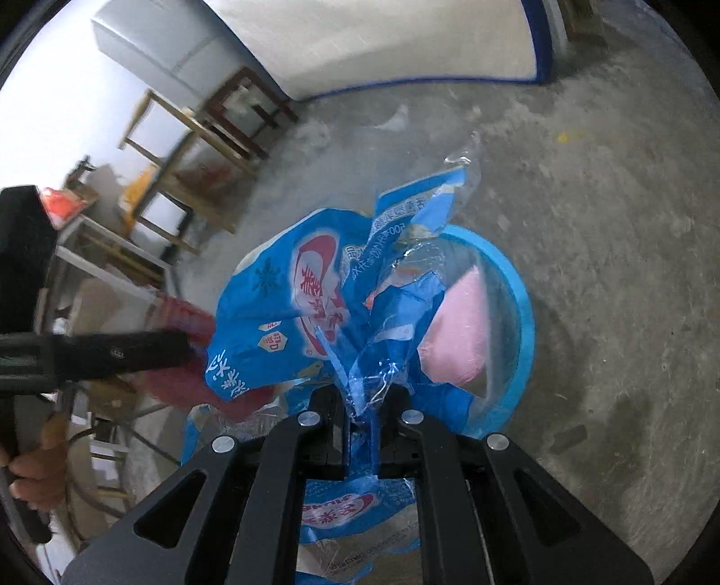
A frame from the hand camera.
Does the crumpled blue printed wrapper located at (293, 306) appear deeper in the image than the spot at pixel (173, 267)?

No.

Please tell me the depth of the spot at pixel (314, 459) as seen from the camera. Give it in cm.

6.2 centimeters.

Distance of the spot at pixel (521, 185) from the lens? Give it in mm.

451 millimeters.

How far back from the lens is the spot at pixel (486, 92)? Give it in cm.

60.3 centimeters.

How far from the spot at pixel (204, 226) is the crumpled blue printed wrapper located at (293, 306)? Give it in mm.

1493 millimeters.

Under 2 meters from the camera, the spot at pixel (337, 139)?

Yes.

